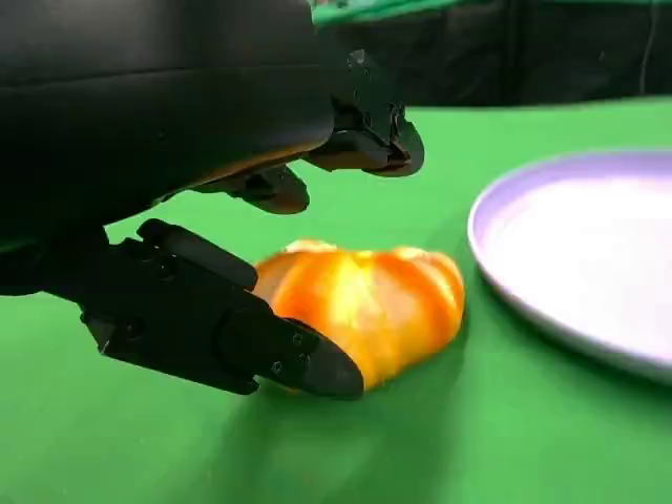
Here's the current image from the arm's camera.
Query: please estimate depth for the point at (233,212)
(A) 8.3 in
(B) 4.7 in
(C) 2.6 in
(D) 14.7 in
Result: D
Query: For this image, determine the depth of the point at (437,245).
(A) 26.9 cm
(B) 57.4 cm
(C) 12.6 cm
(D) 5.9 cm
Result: A
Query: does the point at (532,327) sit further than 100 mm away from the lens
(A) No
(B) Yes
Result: B
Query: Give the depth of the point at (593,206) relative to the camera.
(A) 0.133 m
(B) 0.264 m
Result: B
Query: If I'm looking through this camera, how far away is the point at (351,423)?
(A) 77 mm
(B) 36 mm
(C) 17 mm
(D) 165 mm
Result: D
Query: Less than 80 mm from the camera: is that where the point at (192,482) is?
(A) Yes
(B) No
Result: B
